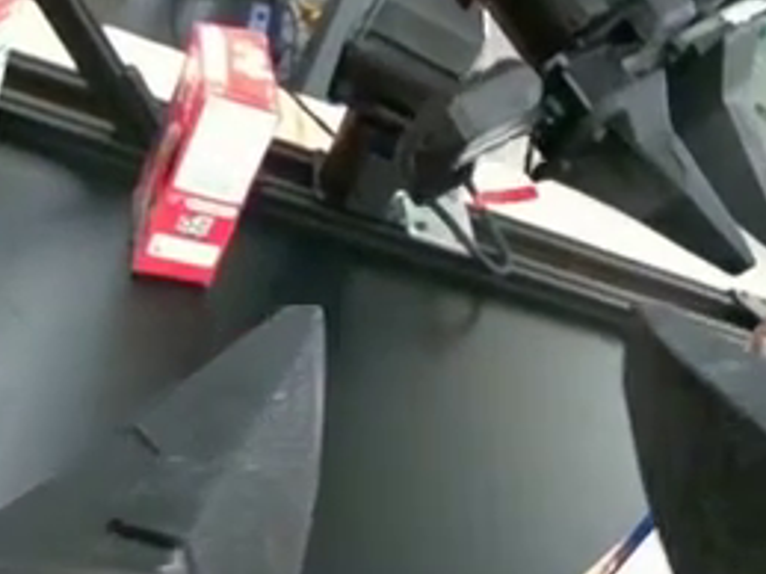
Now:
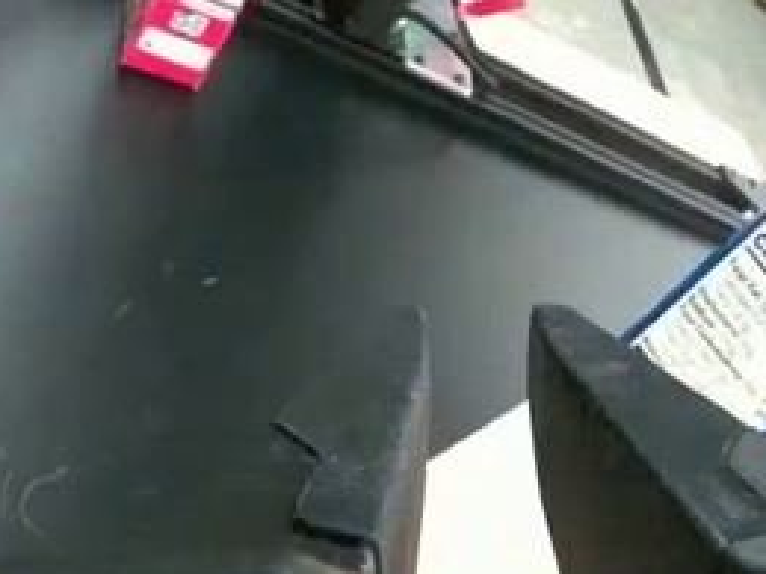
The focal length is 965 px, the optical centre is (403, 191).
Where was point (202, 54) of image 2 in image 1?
[210, 252]
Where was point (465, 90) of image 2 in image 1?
[470, 250]
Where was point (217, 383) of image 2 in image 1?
out of view
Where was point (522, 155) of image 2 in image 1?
[532, 305]
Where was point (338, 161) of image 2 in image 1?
[352, 337]
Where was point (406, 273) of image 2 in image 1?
[431, 444]
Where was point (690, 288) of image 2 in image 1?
hidden
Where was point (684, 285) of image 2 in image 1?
hidden
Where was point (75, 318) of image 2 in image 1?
hidden
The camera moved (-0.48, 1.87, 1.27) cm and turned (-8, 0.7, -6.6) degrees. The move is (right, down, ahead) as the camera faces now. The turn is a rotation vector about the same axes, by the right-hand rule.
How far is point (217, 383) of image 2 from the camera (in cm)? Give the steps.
In image 1: out of view, so can't triangulate
Estimated depth ≈ 39.8 cm
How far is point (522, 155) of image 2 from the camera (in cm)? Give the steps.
In image 1: (532, 305)
Lens distortion: small
Corrected for the turn = (532, 305) rotated by (8, -0.7, 6.6) degrees = (513, 183)
Parallax in y = 183 − 155 = 28 px
Pixels from centre = 183 − 191 = -8 px
Depth = (focal length × move down − pixels from centre × move ahead) ÷ parallax = (965 × 1.87 − (-8) × 1.27) ÷ 28 = (1804.55 − (-10.16)) ÷ 28 = 1814.71 ÷ 28 = 64.8 cm
